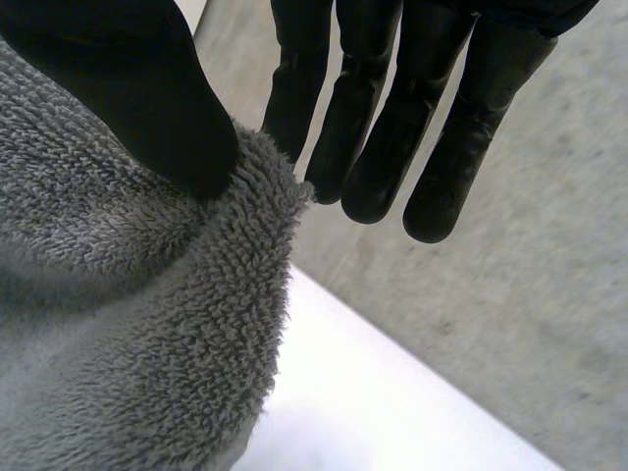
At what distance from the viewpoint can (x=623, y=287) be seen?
516 millimetres

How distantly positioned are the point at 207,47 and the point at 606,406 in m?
0.986

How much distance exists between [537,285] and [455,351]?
6.40 inches

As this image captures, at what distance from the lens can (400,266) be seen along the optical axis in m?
0.665

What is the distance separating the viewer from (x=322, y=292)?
71.1cm

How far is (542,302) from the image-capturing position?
56.2 centimetres

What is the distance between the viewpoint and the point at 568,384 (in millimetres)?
548

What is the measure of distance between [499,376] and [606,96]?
0.428m

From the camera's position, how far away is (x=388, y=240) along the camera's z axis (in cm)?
67.5

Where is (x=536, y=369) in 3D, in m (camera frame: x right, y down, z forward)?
(0.334, 0.203, 0.568)

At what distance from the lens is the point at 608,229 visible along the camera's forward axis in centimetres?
52.2

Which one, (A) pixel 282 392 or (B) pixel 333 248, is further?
(B) pixel 333 248

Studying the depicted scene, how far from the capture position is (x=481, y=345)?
1.980ft

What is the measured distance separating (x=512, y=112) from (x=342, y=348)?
0.437 metres

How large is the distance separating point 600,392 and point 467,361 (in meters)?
0.173

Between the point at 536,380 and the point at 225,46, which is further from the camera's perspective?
the point at 225,46

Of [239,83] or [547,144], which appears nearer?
[547,144]

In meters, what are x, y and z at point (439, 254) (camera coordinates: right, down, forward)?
(0.211, 0.037, 0.633)

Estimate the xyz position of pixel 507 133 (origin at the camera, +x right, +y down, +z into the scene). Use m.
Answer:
(0.298, -0.149, 0.581)

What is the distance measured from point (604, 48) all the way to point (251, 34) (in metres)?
0.624

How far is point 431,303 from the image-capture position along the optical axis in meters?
0.640
